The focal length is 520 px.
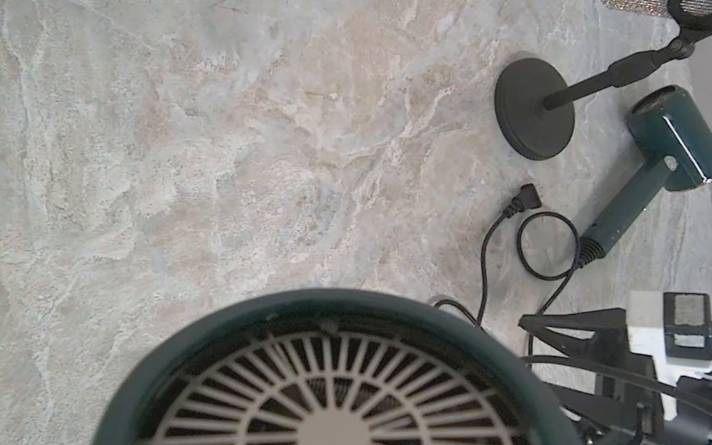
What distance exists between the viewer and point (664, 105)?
0.647 metres

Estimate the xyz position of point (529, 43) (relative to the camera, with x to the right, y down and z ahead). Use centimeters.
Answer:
(21.0, -20.4, 62.0)

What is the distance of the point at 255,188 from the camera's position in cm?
44.6

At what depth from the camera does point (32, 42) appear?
37.5 cm

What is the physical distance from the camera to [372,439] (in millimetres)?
74

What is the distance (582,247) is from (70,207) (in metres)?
0.538

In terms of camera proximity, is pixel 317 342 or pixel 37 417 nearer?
pixel 317 342

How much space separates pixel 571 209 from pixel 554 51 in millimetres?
187

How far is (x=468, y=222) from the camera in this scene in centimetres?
55.3

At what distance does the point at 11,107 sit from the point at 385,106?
0.320 m

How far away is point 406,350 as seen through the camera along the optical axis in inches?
3.36

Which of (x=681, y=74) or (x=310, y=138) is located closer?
(x=310, y=138)

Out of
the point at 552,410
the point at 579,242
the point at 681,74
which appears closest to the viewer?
the point at 552,410

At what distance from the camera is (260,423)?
76mm

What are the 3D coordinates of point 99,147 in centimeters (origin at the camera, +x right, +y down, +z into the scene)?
(-19.9, -5.5, 39.1)

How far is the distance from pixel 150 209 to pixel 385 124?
0.773 feet

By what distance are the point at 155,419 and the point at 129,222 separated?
35.8 cm

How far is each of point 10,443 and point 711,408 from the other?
0.489 meters

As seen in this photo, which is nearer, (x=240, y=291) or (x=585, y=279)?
(x=240, y=291)

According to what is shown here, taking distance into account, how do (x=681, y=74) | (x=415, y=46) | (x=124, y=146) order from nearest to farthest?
(x=124, y=146) → (x=415, y=46) → (x=681, y=74)

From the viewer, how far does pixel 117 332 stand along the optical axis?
38.9cm

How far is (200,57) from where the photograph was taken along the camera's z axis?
1.420ft

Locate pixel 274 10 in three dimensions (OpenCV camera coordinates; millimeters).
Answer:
(-77, -185, 469)
